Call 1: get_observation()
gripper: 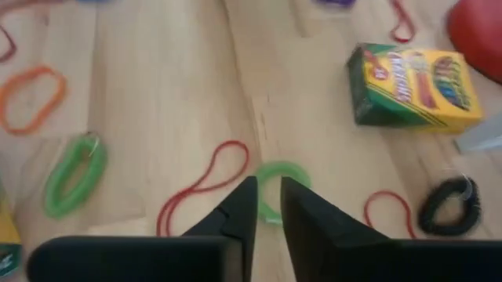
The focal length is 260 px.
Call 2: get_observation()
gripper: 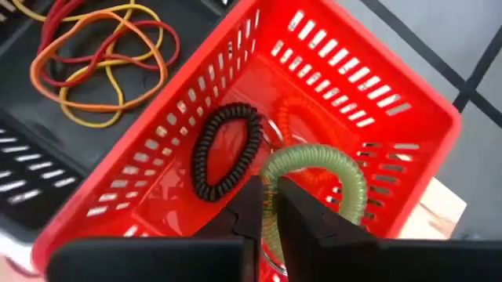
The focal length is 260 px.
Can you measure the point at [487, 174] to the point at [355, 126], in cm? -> Straight line: 173.2 centimeters.
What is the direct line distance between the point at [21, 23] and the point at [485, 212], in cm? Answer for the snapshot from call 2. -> Best guess: 189.6 centimeters.
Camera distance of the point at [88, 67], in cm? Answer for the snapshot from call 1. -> 23.8 centimeters or so.
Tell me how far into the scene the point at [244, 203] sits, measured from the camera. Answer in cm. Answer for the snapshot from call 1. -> Estimated at 7.7 centimeters.
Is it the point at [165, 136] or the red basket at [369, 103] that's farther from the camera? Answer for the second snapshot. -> The red basket at [369, 103] is farther.
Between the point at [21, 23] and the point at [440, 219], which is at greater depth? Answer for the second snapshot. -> The point at [440, 219] is further away.
